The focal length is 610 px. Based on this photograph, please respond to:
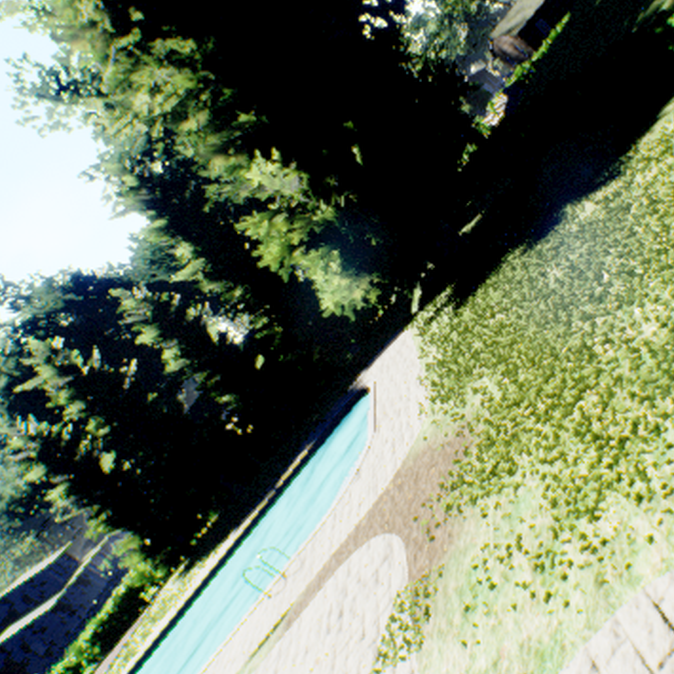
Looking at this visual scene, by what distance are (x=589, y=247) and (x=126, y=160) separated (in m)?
32.9

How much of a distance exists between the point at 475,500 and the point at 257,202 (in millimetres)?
34828

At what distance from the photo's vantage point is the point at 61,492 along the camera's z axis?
123ft

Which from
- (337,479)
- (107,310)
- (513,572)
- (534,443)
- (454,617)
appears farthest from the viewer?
(107,310)

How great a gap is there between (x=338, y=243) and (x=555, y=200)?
8.34 m

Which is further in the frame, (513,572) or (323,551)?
(323,551)

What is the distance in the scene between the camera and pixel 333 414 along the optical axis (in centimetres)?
2859

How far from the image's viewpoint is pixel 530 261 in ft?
53.0

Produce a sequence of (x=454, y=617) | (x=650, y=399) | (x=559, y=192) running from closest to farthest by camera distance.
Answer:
(x=650, y=399) → (x=454, y=617) → (x=559, y=192)

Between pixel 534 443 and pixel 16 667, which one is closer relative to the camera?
pixel 534 443

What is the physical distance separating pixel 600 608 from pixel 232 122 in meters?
22.0

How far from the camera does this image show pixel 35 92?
3917 cm

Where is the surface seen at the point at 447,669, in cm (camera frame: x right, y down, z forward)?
(147, 417, 813)

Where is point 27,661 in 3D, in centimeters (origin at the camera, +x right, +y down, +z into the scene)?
(-3180, 3385, 7648)

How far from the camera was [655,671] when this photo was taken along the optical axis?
520cm

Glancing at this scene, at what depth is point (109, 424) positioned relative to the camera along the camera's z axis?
3620cm

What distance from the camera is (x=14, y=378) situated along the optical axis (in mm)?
53169

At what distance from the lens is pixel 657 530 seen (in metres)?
6.08

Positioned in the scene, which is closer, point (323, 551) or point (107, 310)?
point (323, 551)

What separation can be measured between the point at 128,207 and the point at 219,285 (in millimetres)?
6254

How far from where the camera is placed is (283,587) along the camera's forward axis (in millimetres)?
17279

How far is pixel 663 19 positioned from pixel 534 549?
41.7 feet

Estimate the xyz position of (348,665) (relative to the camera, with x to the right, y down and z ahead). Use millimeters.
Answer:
(305, 5322, 10822)
